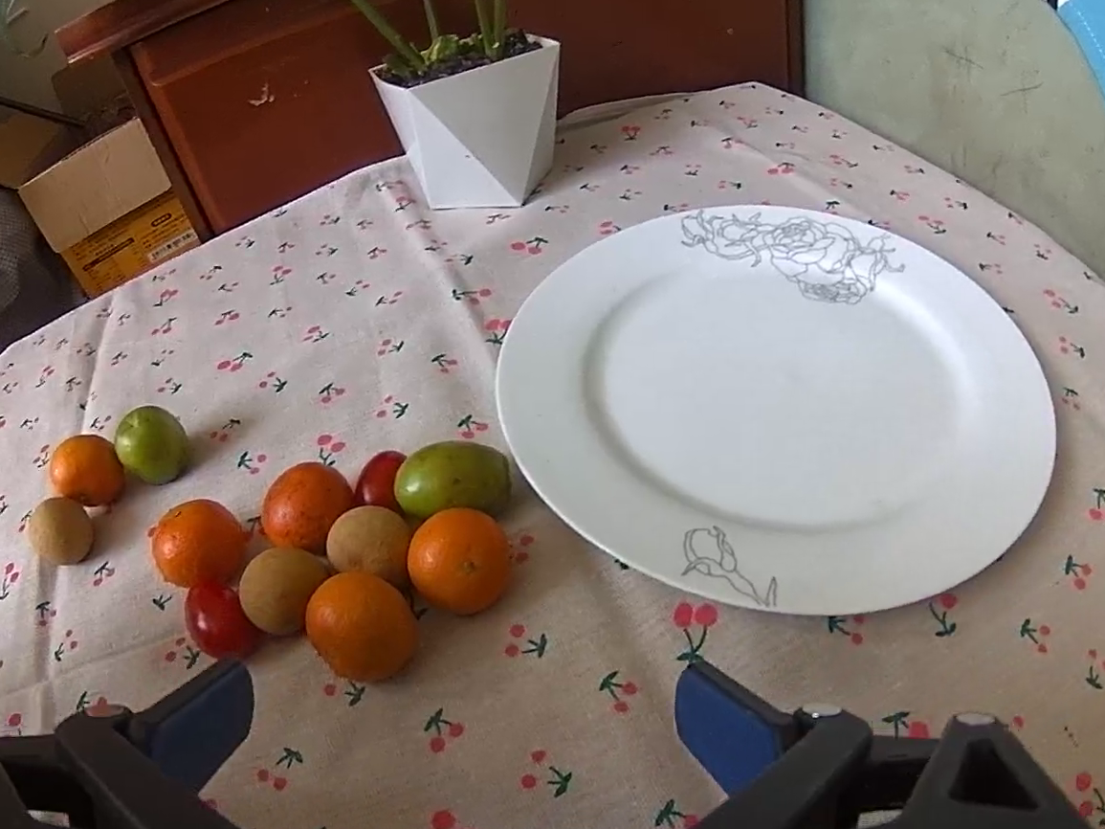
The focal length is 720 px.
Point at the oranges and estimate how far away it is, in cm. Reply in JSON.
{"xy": [457, 559], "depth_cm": 19.4}
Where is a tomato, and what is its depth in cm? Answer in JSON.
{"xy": [221, 620], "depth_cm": 20.8}
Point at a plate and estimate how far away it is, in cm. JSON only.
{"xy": [981, 435], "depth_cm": 19.0}
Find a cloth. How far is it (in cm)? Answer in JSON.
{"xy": [568, 749], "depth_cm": 17.5}
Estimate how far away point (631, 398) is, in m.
0.242
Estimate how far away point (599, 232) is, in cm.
32.5
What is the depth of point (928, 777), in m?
0.065
